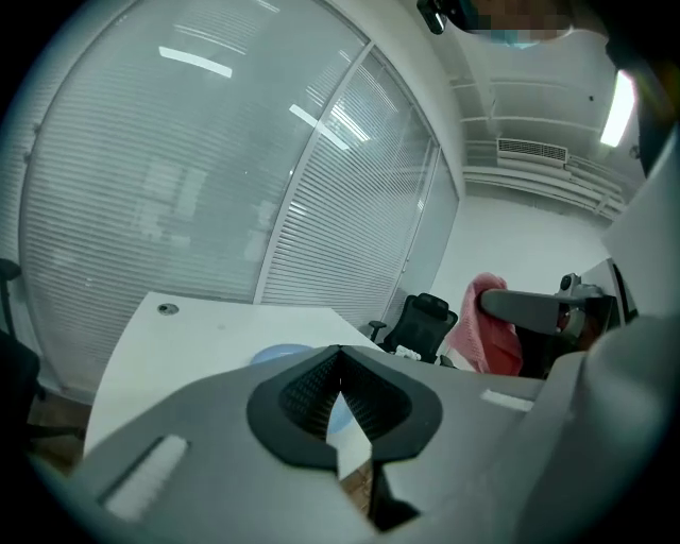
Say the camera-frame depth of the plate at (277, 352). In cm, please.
approximately 36.4 centimetres
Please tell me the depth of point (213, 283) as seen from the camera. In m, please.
approximately 0.490 metres
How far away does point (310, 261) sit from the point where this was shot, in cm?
approximately 73.9 centimetres
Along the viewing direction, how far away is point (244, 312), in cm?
approximately 49.7 centimetres
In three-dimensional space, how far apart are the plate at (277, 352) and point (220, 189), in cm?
approximately 52.7 centimetres
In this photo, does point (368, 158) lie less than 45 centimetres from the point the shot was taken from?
no
